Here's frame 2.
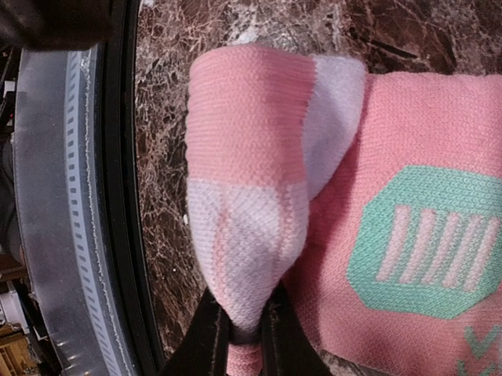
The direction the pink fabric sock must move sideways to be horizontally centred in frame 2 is left.
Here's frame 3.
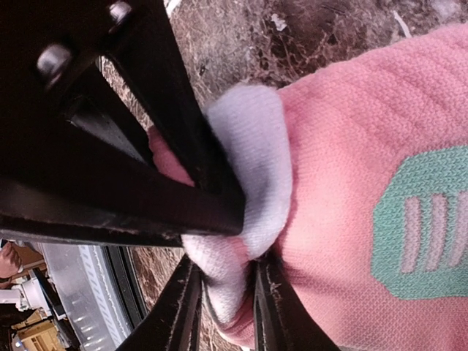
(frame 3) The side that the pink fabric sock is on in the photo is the right.
